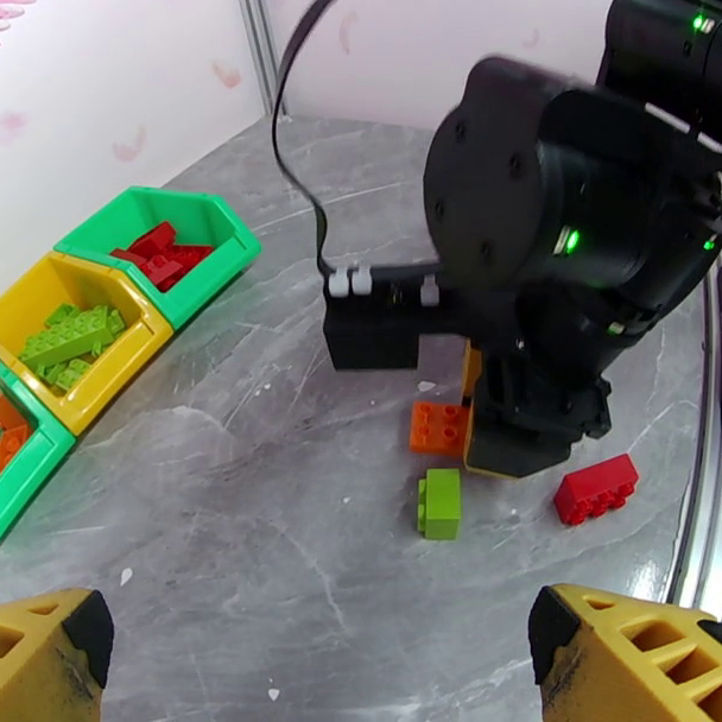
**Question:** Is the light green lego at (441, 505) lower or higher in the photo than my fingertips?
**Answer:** higher

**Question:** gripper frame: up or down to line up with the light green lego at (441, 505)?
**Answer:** down

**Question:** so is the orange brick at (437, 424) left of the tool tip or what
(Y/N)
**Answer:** N

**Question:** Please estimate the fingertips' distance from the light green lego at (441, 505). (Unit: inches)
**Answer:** 7.5 inches

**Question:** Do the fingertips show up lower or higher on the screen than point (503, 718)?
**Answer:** higher

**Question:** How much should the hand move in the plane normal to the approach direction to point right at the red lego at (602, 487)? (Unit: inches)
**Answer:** 6.3 inches right and 3.4 inches down

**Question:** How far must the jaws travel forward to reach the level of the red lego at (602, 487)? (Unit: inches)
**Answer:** 5.2 inches

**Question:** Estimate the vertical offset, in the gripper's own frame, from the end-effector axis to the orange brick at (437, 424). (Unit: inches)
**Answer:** 3.3 inches down

